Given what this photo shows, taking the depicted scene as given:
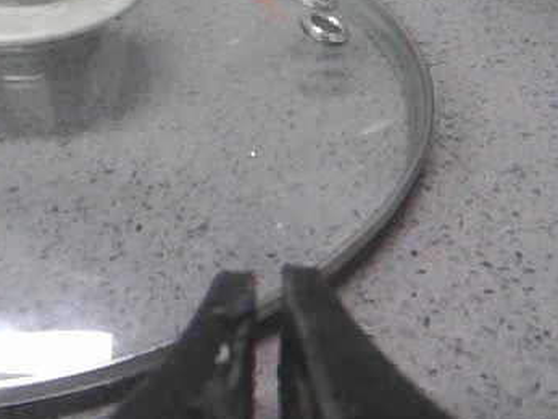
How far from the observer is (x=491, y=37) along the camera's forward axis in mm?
278

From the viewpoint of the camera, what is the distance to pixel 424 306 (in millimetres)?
179

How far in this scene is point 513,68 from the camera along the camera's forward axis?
26.1cm

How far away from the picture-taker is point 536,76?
0.258 metres

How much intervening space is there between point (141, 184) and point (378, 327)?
0.243ft

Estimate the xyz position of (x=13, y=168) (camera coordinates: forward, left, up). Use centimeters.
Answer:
(21.2, 7.1, 1.1)

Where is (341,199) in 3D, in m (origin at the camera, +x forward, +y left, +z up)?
(0.207, -0.016, 0.003)

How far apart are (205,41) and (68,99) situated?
56 mm

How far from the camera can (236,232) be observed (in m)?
0.196

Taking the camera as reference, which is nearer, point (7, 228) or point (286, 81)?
point (7, 228)

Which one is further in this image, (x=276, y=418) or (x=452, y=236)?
(x=452, y=236)

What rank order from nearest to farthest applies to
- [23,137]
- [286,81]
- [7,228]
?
[7,228]
[23,137]
[286,81]

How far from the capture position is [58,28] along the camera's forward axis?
0.671 feet

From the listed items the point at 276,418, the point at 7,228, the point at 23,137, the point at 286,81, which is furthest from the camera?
the point at 286,81

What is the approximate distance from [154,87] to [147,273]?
8.1 centimetres

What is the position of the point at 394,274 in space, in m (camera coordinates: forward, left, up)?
(0.187, -0.027, -0.015)

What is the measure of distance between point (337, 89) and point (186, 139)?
0.178 ft

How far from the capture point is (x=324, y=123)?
9.20 inches

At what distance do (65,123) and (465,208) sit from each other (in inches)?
4.54

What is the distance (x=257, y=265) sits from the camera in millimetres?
187

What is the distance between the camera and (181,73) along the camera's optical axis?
0.253 meters

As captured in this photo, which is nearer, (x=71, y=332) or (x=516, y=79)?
(x=71, y=332)
